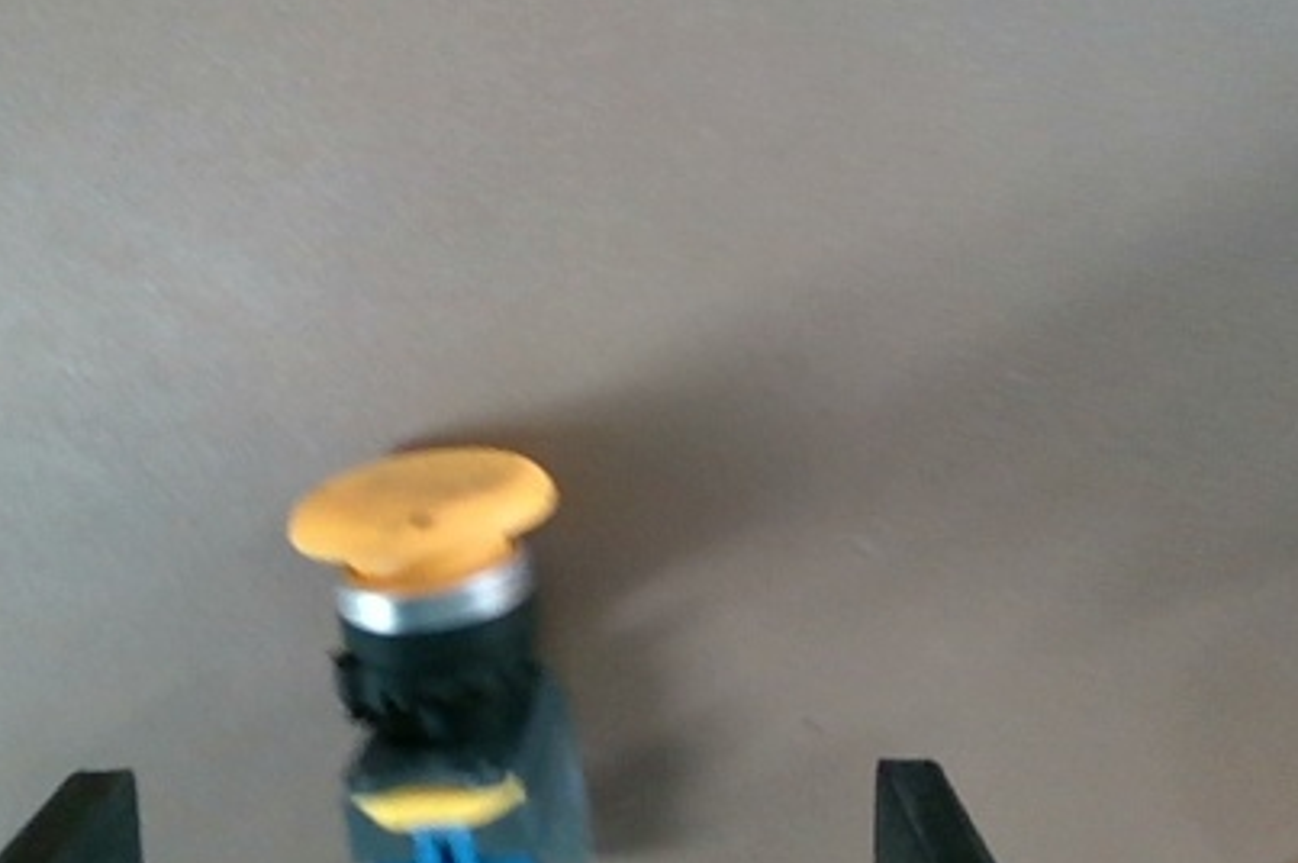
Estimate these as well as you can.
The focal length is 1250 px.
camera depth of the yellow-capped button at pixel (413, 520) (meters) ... 0.180
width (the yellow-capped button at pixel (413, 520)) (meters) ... 0.036
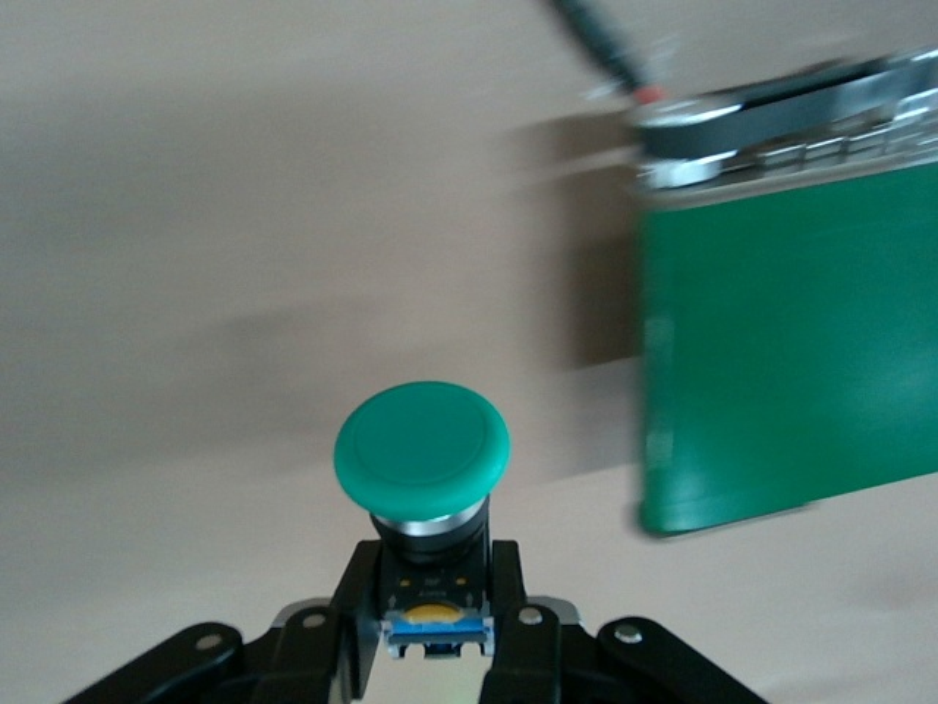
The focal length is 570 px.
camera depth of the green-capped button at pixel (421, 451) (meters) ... 0.120
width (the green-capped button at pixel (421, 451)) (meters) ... 0.038
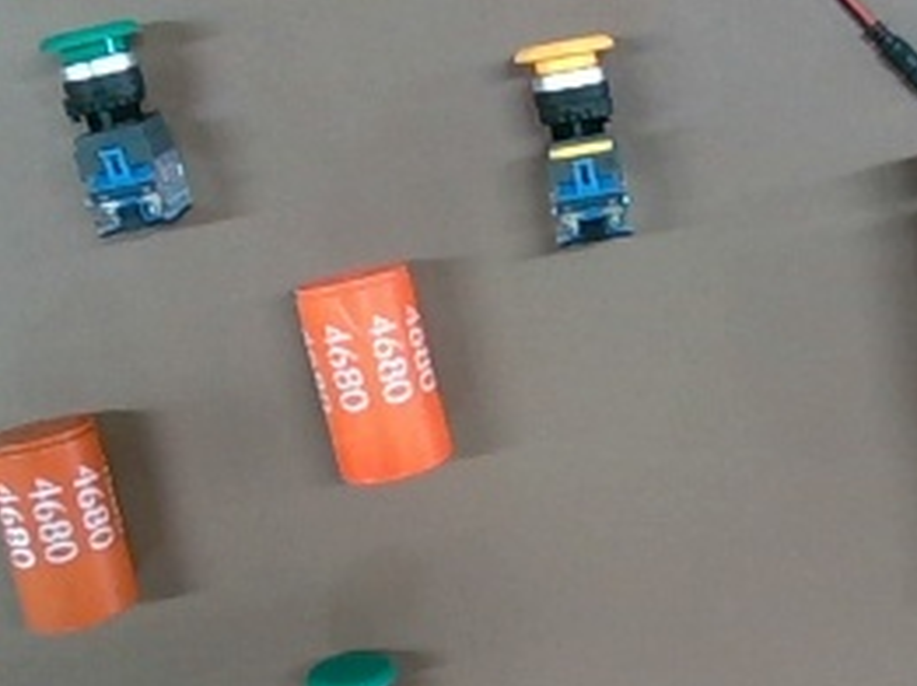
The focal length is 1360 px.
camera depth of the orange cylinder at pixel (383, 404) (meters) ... 0.525
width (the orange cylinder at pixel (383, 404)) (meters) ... 0.043
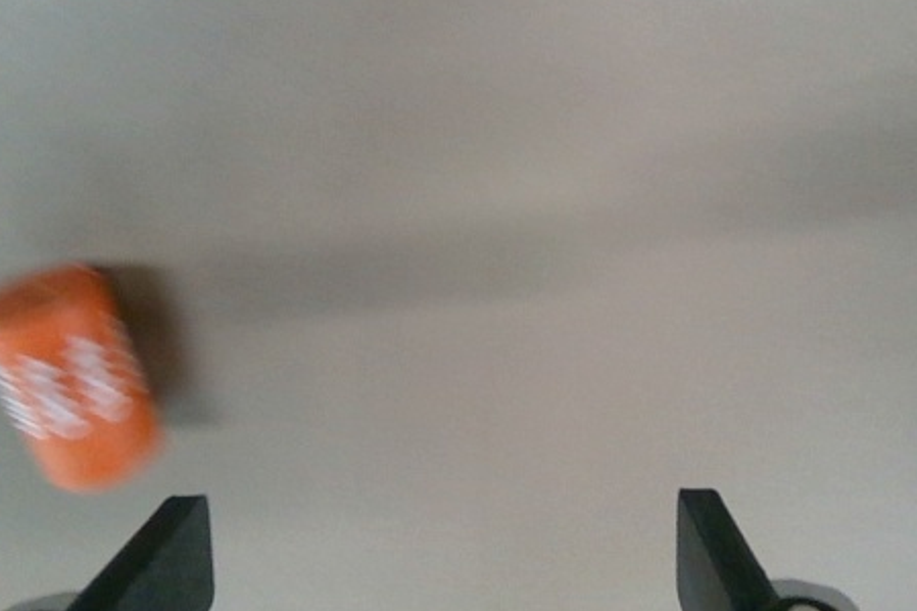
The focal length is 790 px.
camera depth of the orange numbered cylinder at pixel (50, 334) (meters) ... 0.289
